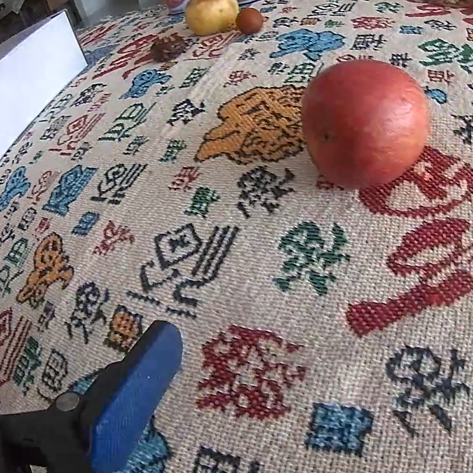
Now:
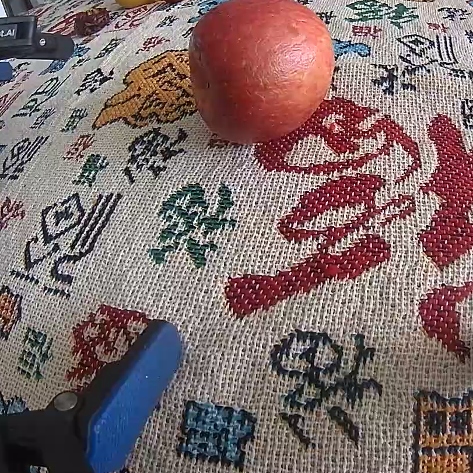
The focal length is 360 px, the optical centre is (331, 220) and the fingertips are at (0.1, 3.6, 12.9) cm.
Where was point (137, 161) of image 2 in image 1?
[249, 197]
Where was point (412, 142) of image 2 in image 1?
out of view
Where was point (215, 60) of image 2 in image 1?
[338, 123]
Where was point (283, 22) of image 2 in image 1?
[396, 93]
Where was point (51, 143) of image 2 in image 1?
[151, 172]
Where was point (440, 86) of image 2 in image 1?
out of view
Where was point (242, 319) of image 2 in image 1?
[362, 337]
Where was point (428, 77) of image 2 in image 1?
out of view
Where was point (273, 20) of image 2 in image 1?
[388, 92]
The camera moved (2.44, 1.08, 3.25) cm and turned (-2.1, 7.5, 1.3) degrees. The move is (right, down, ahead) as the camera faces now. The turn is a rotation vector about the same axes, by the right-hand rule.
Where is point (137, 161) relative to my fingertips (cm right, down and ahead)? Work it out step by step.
Match in image 1: (249, 197)
Lens distortion: too large to triangulate
Depth ≈ 16.0 cm
Right of the camera ≈ -9.7 cm
Down from the camera ≈ -2.9 cm
Offset = (right, down, depth) - fingertips = (-9.7, -2.9, 16.0) - (0.1, 3.6, 12.9) = (-9.8, -6.5, 3.1) cm
Is that point where the fingertips would close? no
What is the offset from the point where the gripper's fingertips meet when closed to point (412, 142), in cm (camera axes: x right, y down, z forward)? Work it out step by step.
Match in image 1: out of view, so can't triangulate
Depth ≈ 16.5 cm
Right of the camera ≈ 3.8 cm
Down from the camera ≈ -3.7 cm
Offset = (right, down, depth) - fingertips = (3.8, -3.7, 16.5) - (0.1, 3.6, 12.9) = (3.7, -7.3, 3.6) cm
Is that point where the fingertips would close? no
